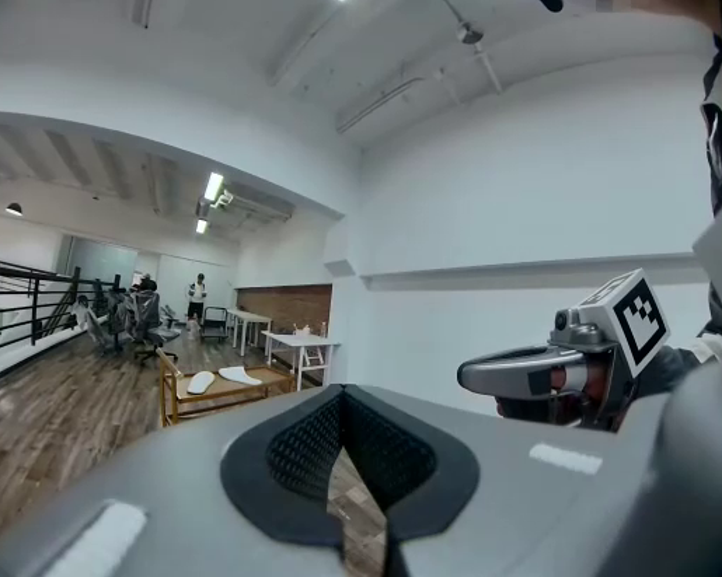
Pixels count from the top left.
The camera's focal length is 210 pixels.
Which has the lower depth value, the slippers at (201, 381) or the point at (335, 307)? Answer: The slippers at (201, 381)
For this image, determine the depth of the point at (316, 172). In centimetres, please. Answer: 195.8 centimetres
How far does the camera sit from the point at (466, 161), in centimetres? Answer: 152.4 centimetres
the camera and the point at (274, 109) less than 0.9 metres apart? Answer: No
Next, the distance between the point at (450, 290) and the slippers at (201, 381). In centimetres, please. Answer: 181.2 centimetres
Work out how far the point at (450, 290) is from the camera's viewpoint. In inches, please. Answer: 67.3 inches
